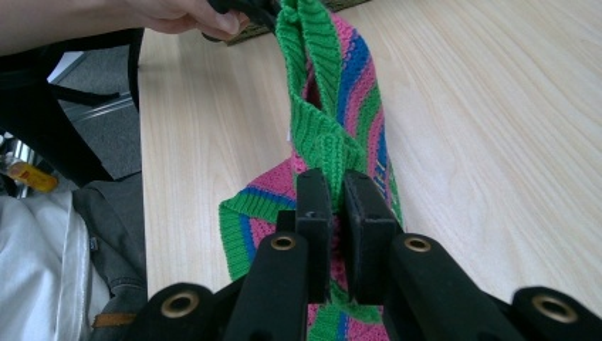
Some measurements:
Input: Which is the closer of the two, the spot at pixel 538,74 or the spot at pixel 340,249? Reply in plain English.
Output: It's the spot at pixel 340,249.
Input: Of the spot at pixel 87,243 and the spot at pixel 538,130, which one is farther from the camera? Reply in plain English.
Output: My answer is the spot at pixel 87,243.
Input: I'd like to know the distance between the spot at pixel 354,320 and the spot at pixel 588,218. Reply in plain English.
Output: Approximately 173 millimetres.
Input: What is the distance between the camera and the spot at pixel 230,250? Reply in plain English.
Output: That's 214 millimetres.
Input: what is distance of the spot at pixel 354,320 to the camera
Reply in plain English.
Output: The camera is 185 millimetres from the spot at pixel 354,320.
